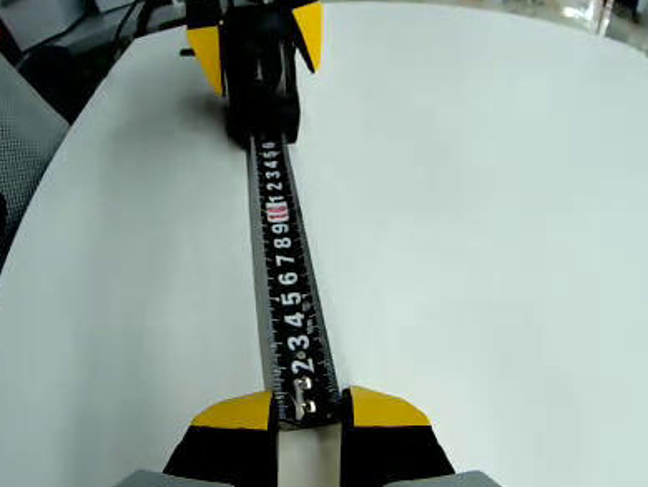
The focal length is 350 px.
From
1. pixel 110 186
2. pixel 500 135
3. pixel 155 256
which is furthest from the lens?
pixel 500 135

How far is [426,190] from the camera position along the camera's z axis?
0.653ft

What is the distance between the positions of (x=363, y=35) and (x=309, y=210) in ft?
0.917

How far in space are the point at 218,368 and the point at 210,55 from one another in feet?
0.634

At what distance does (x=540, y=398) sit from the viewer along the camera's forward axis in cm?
12.4

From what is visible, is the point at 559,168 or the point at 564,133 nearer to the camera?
the point at 559,168

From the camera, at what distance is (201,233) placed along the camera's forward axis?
18.2 centimetres

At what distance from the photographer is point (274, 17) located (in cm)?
19.3

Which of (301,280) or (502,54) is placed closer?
(301,280)

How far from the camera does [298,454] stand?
11.6 cm

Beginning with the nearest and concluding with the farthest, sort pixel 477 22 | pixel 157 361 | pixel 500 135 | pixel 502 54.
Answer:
pixel 157 361 → pixel 500 135 → pixel 502 54 → pixel 477 22

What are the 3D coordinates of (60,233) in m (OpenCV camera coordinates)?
(-0.170, -0.003, 0.183)

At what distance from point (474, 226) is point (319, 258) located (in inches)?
3.42

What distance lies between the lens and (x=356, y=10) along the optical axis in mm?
426

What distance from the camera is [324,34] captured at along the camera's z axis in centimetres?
35.9

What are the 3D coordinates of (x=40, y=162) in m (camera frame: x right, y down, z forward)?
(-0.275, -0.074, 0.254)

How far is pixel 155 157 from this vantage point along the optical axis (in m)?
0.225

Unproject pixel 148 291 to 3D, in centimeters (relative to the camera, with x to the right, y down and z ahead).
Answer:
(-8.7, 2.5, 16.0)

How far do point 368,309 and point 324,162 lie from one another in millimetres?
102

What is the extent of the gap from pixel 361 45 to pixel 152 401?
1.197ft

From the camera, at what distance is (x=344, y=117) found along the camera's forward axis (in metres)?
0.245

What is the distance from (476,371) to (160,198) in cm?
19.5

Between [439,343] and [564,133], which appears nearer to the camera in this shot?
[439,343]
